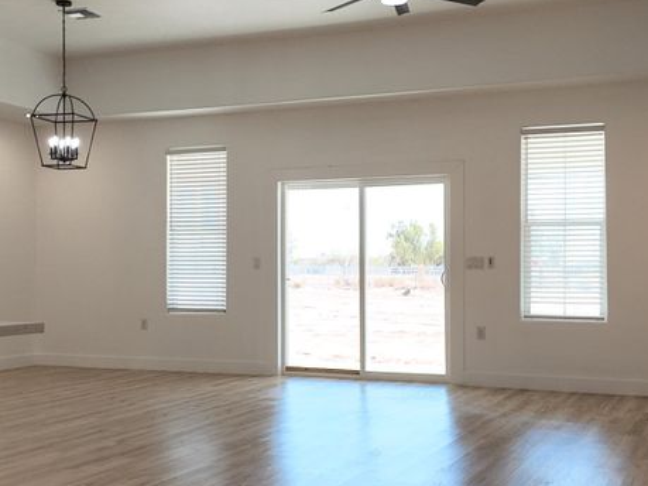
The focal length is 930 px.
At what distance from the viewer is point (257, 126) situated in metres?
9.56

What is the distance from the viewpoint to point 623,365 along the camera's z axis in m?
8.13

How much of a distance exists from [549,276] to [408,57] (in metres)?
2.35

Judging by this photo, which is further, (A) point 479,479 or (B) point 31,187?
(B) point 31,187

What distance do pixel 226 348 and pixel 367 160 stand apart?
2.44 metres

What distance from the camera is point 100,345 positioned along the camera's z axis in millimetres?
10245

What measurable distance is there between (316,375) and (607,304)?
9.60 ft

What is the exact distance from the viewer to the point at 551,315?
8.44 m

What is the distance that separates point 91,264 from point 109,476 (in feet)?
18.5

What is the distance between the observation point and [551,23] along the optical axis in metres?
7.92

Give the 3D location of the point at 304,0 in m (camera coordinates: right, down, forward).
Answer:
(-0.16, -1.97, 7.58)

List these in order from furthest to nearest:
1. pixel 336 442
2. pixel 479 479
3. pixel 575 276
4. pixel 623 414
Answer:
pixel 575 276 → pixel 623 414 → pixel 336 442 → pixel 479 479

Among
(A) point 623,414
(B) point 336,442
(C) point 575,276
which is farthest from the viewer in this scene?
(C) point 575,276

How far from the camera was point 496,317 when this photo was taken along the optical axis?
8.59 m

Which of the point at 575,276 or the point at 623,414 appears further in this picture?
the point at 575,276

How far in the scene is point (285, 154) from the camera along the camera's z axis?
9443mm

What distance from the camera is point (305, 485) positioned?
188 inches

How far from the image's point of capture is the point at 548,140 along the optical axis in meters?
8.46

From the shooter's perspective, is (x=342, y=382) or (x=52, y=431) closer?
(x=52, y=431)

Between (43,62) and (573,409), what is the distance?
244 inches

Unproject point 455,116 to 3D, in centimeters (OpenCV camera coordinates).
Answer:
(122, -118, 872)

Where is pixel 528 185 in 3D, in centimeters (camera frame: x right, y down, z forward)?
(186, -52, 852)

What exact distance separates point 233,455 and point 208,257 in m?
4.52
